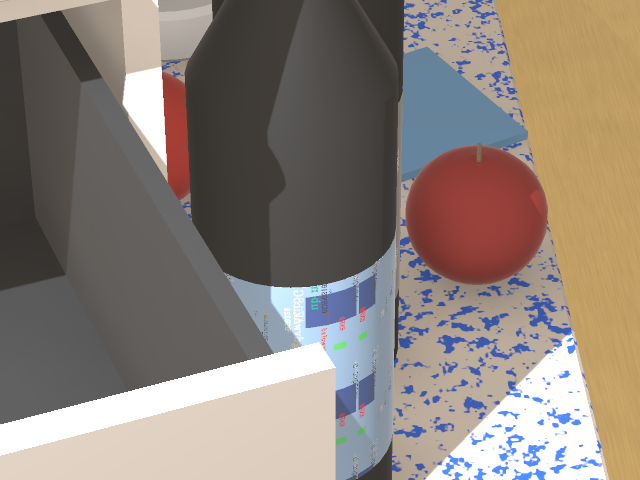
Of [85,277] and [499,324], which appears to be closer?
[85,277]

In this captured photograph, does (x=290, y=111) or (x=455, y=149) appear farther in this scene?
(x=455, y=149)

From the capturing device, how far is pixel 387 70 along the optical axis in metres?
0.94

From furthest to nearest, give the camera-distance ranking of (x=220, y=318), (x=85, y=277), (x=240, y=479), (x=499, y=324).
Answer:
1. (x=499, y=324)
2. (x=85, y=277)
3. (x=220, y=318)
4. (x=240, y=479)

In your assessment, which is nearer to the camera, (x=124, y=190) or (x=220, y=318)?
(x=220, y=318)

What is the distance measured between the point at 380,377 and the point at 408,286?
204 millimetres

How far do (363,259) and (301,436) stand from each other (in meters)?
0.31

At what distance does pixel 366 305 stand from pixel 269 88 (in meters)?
0.12

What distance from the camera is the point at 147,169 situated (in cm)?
78.2

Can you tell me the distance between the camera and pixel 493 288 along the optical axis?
122.0cm

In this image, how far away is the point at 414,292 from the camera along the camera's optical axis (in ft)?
4.00

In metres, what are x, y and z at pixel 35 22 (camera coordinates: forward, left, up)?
(0.875, 0.107, 0.082)

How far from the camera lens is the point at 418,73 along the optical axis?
1.38 metres

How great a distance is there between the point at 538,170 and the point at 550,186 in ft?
0.12

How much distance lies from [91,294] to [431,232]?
0.33 m

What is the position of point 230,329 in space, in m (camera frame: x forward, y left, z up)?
(0.712, 0.027, -0.027)

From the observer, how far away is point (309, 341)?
98.4 centimetres

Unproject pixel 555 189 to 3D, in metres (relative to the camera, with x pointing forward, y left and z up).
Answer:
(2.803, -0.284, 0.061)

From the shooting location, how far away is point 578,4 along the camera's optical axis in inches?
124.22

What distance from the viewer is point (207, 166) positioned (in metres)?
0.95

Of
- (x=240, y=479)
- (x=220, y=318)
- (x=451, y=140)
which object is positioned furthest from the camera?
(x=451, y=140)

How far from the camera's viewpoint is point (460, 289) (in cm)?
122.0

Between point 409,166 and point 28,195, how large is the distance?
15.23 inches
